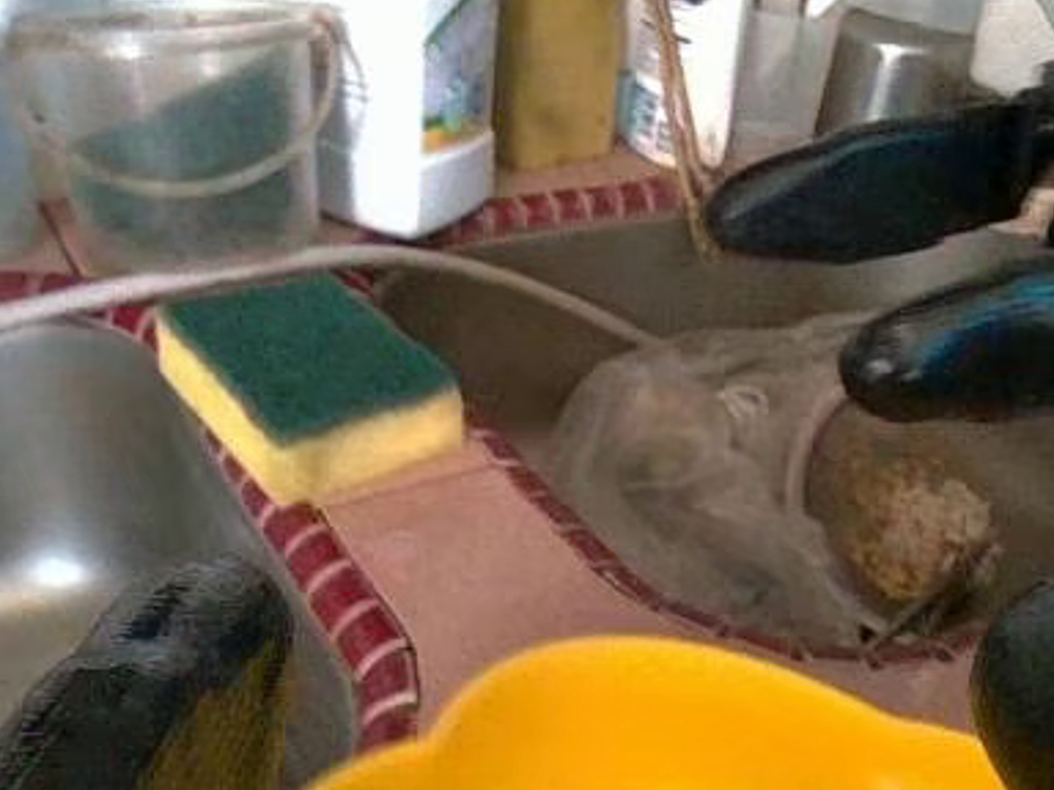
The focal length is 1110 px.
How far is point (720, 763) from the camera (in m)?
0.223
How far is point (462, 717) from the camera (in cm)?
18.6
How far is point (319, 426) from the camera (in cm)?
34.5
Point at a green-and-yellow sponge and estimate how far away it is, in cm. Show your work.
Pixel: (314, 390)
Endpoints: (205, 419), (406, 339)
Size in the image = √((406 - 205)² + (419 - 339)²) = 216 px
Physical size ≈ 7.3 cm
Depth = focal length × physical size / size in the image = 1110 × 7.3 / 216 = 37.5 cm
